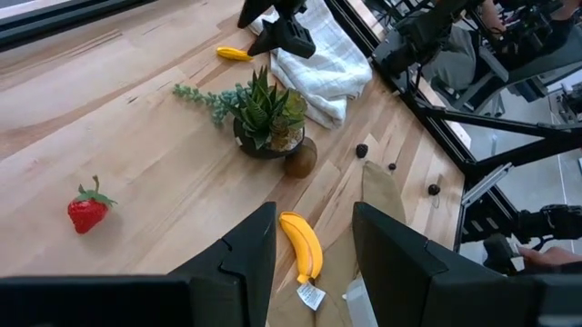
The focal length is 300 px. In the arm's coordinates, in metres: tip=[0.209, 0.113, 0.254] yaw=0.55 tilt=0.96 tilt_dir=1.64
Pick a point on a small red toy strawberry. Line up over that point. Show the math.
Small red toy strawberry: at (87, 209)
Going straight down, the gripper lands at: (164, 279)
Offset right in the picture ~ -0.085 m
Offset up in the picture ~ 0.054 m
Picture right, in the arm's axes = (cos(yaw), sin(yaw)) = (cos(0.55), sin(0.55)) = (0.853, 0.523)
Picture up, in the arm's axes = (-sin(yaw), cos(yaw)) = (-0.523, 0.853)
Move = offset right * picture right + offset up * picture up = -0.085 * (0.853, 0.523) + 0.054 * (-0.523, 0.853) = (-0.101, 0.002) m
Target = tip + move = (0.209, 0.113) + (-0.101, 0.002) = (0.108, 0.115) m
Length of the move = sqrt((-0.101)**2 + 0.002**2) = 0.101 m
Lined up before the move (within 0.02 m)? 0.101 >= 0.02, so no
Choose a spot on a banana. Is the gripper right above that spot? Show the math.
Banana: at (296, 227)
Going straight down, the gripper lands at: (164, 279)
Offset right in the picture ~ 0.154 m
Offset up in the picture ~ 0.073 m
Picture right, in the arm's axes = (cos(yaw), sin(yaw)) = (cos(0.55), sin(0.55)) = (0.853, 0.523)
Picture up, in the arm's axes = (-sin(yaw), cos(yaw)) = (-0.523, 0.853)
Move = offset right * picture right + offset up * picture up = 0.154 * (0.853, 0.523) + 0.073 * (-0.523, 0.853) = (0.093, 0.143) m
Target = tip + move = (0.209, 0.113) + (0.093, 0.143) = (0.302, 0.256) m
Length of the move = sqrt(0.093**2 + 0.143**2) = 0.171 m
Lined up (within 0.02 m)? 0.171 >= 0.02, so no
